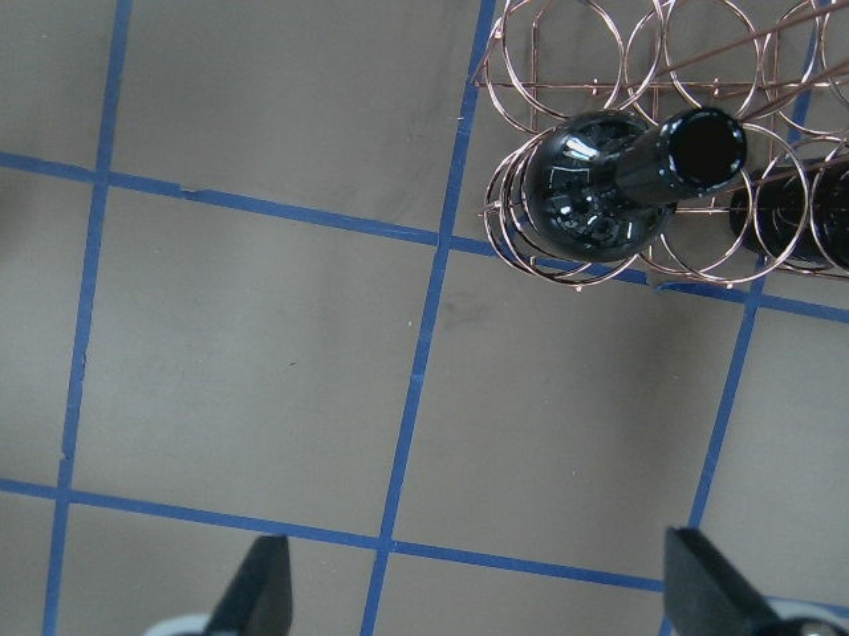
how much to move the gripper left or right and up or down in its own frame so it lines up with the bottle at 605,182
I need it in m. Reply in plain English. The sideways and vertical offset from the gripper's axis to the bottle at 605,182 is 0.062 m to the right and 0.106 m up.
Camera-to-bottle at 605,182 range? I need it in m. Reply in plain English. Along the camera's viewing axis, the bottle at 605,182 is 0.256 m out.
